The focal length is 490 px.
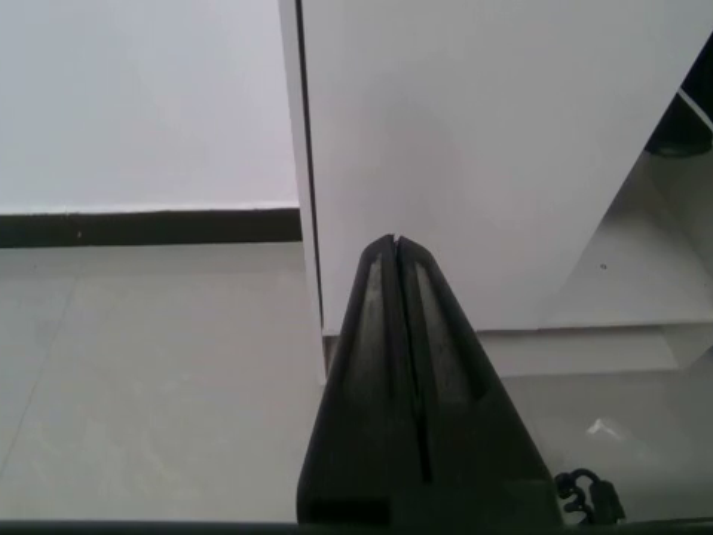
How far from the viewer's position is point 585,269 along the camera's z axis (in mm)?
642

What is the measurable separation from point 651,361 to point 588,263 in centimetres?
21.1

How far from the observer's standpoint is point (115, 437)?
637 millimetres

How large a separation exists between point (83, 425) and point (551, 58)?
69.4 centimetres

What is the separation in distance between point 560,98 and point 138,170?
608mm

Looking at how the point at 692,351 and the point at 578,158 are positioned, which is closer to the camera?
the point at 578,158

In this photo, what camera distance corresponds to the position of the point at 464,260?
47.8cm

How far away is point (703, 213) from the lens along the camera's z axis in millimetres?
641

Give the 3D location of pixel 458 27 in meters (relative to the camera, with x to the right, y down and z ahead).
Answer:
(0.064, -0.152, 0.307)

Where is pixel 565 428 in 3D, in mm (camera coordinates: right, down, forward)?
(291, 226, 673)

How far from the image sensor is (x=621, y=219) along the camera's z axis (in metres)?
0.691

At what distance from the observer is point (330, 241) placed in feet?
1.473

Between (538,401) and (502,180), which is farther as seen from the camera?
(538,401)

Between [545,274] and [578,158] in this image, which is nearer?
[578,158]

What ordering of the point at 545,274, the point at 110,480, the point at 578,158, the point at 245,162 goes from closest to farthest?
the point at 578,158 < the point at 545,274 < the point at 110,480 < the point at 245,162

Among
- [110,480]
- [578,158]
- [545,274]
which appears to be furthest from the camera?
[110,480]

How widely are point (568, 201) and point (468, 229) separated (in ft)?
0.291

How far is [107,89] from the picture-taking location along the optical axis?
0.631 m

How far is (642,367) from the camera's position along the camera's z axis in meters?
0.718

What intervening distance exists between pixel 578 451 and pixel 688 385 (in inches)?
8.56

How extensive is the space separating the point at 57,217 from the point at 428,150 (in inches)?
26.17

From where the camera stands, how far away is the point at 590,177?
40.3 centimetres

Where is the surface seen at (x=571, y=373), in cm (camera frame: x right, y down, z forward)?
(31.4, 15.7, 71.0)
